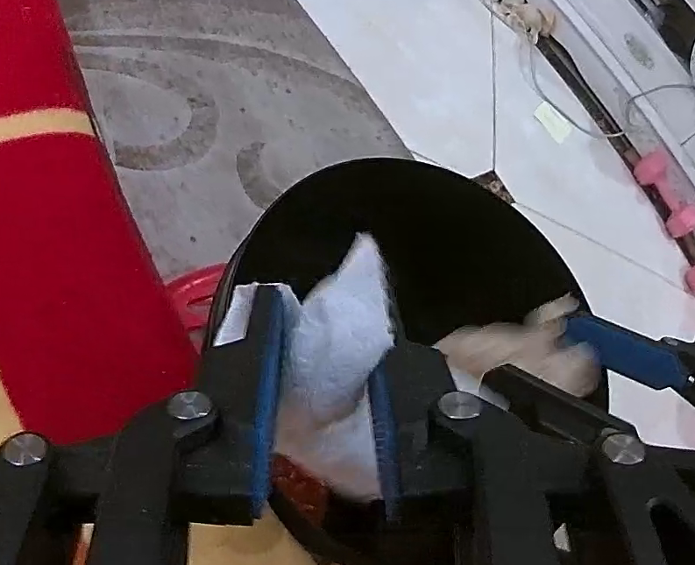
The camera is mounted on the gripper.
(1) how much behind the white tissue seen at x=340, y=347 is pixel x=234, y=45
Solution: ~0.781 m
